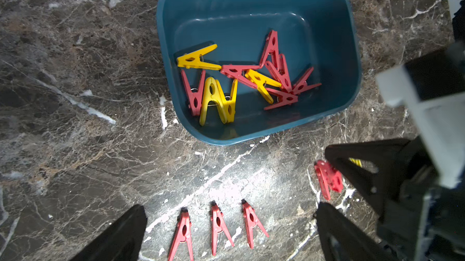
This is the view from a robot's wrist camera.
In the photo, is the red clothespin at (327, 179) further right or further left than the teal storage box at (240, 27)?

right

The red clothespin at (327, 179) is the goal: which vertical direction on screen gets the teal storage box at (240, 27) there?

down

